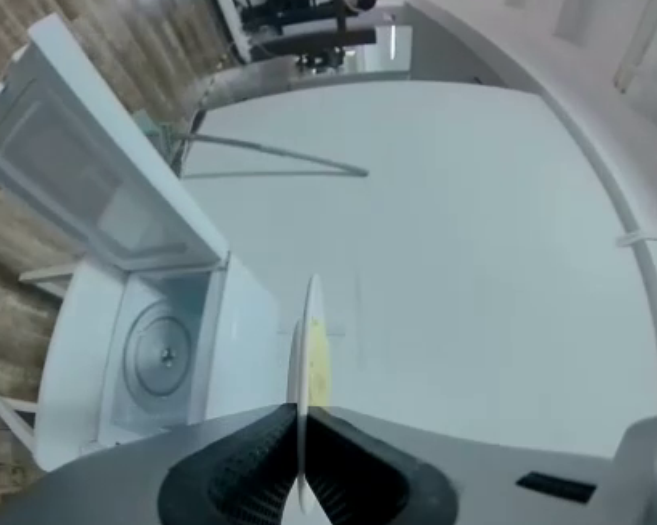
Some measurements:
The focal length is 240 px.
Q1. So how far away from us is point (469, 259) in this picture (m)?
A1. 0.666 meters.

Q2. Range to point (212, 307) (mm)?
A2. 302 millimeters.

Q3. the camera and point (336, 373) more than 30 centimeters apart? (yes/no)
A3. Yes.

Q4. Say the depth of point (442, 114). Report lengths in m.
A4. 0.952 meters.

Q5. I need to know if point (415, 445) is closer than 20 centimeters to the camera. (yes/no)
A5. Yes.

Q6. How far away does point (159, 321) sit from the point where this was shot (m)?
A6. 0.416 meters.

